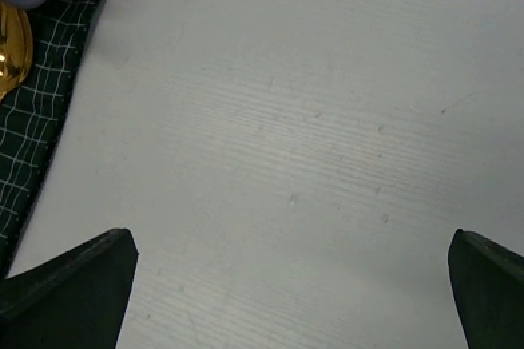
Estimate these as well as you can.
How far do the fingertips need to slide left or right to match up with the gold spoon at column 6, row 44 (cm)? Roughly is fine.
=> left: 18 cm
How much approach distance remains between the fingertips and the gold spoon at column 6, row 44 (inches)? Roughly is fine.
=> roughly 8 in
